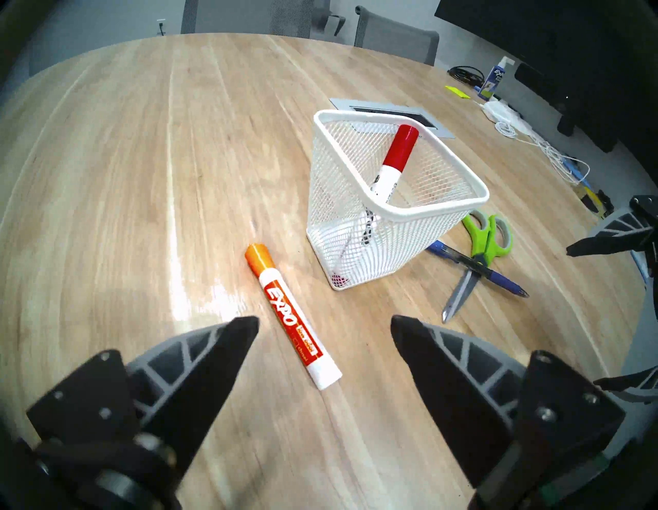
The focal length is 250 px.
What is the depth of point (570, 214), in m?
0.461
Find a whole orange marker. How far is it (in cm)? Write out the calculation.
Location: (291, 318)
Opposite edges: (248, 245), (331, 384)
Size in pixels = √((331 - 248)² + (384 - 245)²) = 162 px
Actual size ≈ 11.9 cm
Distance = focal length · actual size / size in pixels = 250 · 11.9 / 162 = 18.4 cm
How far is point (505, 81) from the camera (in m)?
0.942
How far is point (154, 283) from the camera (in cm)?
17.6
